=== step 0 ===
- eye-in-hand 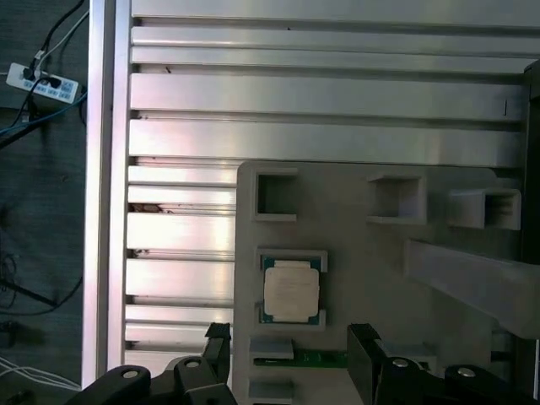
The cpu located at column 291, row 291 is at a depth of 10.3 inches.
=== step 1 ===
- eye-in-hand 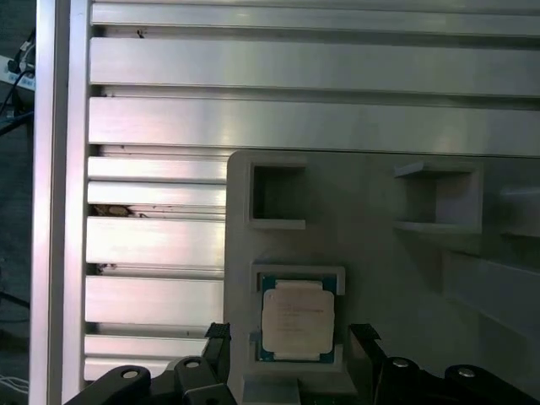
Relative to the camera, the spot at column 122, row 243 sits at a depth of 8.7 inches.
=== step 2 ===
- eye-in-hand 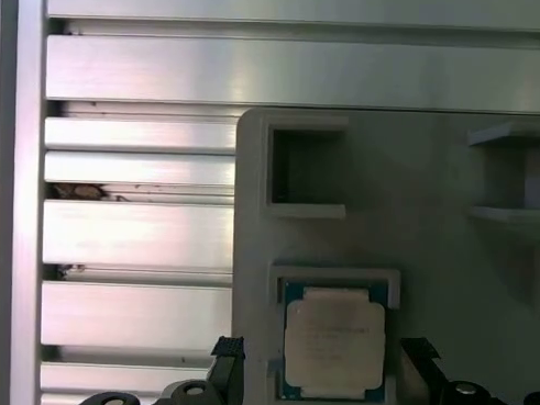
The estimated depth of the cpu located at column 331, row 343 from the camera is 7.4 inches.
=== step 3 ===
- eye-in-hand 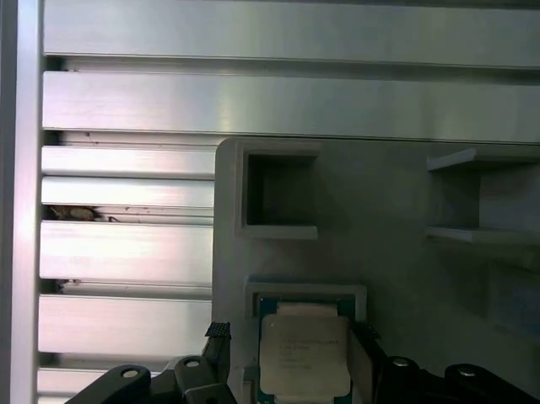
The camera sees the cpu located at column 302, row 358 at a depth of 6.1 inches.
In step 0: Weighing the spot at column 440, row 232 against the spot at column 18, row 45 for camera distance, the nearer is the spot at column 440, row 232.
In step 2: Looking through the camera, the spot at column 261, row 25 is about 8.1 inches away.
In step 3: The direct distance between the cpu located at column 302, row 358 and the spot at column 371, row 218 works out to 3.0 inches.
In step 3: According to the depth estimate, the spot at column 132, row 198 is 7.0 inches from the camera.
